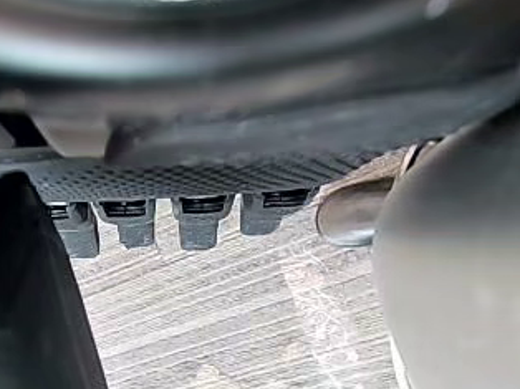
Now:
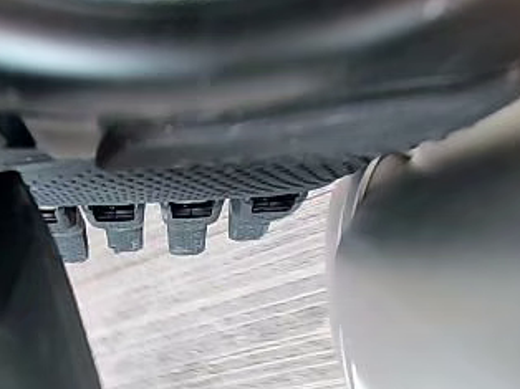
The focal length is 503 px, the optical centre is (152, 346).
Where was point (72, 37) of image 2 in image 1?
on the gripper
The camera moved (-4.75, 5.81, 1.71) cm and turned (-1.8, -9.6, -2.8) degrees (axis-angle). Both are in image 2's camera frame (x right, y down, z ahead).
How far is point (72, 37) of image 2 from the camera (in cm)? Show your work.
Match in image 1: it moves with the camera, so can't triangulate
Depth ~ 4.7 cm
